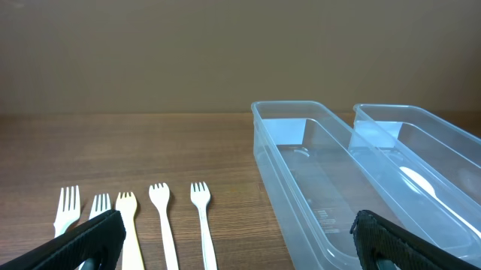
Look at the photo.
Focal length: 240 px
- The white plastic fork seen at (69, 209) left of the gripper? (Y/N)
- Y
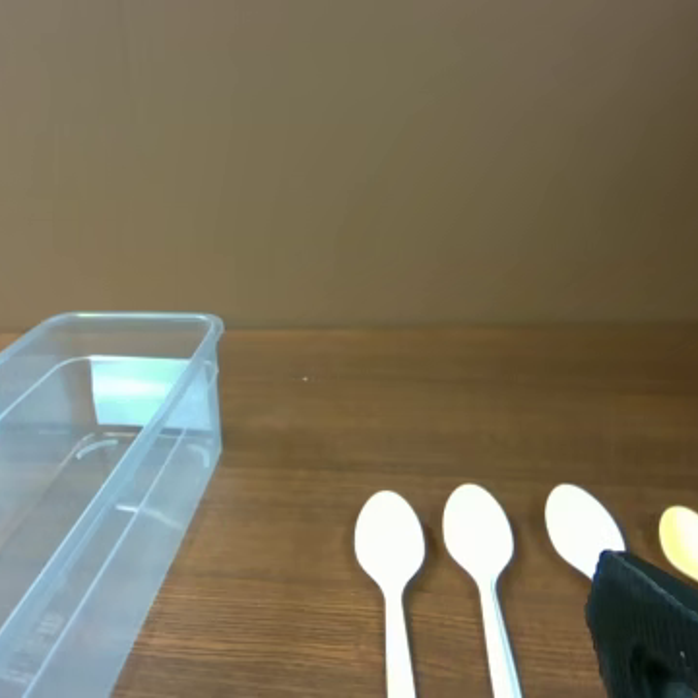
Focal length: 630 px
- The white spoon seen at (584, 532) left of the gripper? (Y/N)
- N
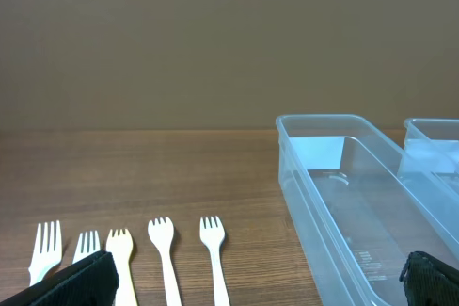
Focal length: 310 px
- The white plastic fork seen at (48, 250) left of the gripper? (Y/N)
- Y
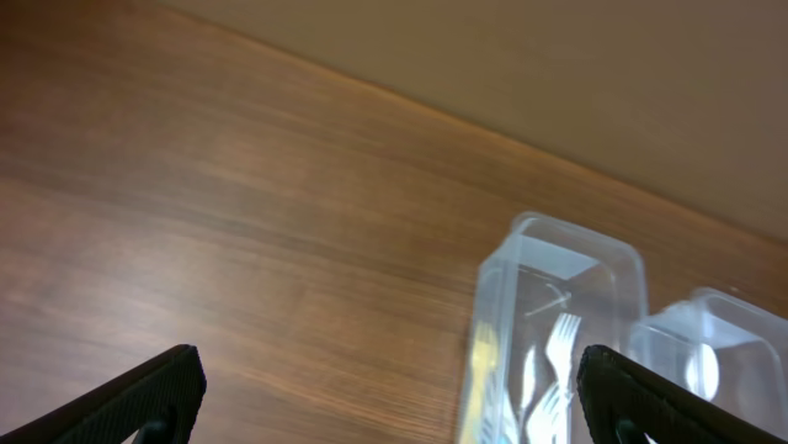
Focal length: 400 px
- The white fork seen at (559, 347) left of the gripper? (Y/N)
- N
